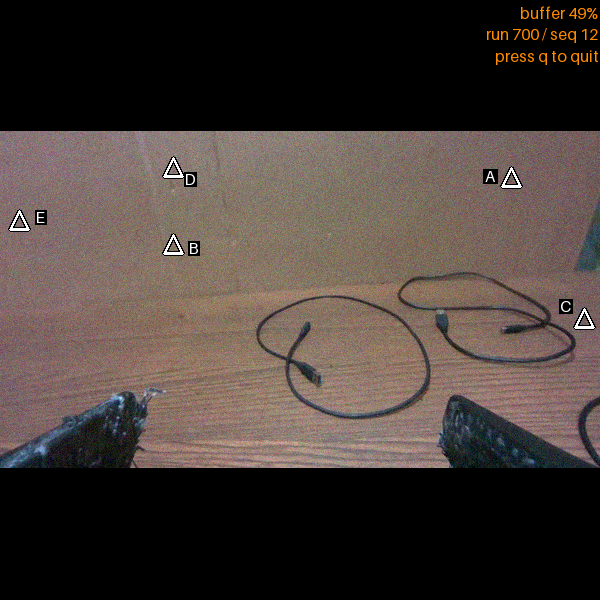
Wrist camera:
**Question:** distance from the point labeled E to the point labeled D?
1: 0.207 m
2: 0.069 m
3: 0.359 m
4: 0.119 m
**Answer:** 3

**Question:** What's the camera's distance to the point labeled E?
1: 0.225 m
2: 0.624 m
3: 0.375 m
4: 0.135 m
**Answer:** 2

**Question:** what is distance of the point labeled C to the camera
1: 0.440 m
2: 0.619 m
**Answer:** 1

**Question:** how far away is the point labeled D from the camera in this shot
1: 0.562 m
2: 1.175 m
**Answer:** 1

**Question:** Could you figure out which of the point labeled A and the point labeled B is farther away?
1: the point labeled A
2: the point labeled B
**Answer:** 2

